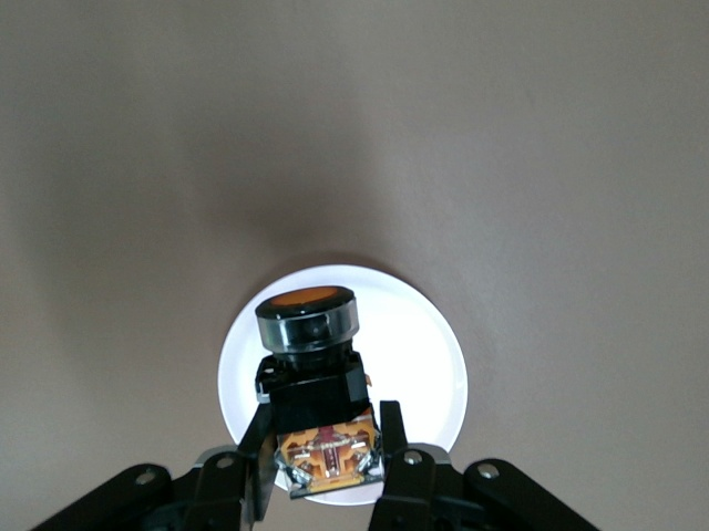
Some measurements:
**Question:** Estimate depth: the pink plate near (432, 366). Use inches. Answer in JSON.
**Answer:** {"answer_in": 12.7}

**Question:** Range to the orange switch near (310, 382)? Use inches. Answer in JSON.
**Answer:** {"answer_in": 5.4}

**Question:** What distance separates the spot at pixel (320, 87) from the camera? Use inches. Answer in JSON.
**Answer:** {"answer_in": 12.2}

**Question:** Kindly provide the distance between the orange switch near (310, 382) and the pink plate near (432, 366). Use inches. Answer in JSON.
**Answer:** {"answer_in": 7.9}

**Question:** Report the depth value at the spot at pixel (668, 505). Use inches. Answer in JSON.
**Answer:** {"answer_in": 12.9}

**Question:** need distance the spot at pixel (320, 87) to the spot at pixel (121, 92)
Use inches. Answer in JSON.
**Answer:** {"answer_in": 5.9}

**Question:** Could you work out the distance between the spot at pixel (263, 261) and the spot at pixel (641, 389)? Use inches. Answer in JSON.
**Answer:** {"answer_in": 11.9}

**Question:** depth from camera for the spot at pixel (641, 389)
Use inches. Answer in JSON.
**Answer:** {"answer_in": 12.6}

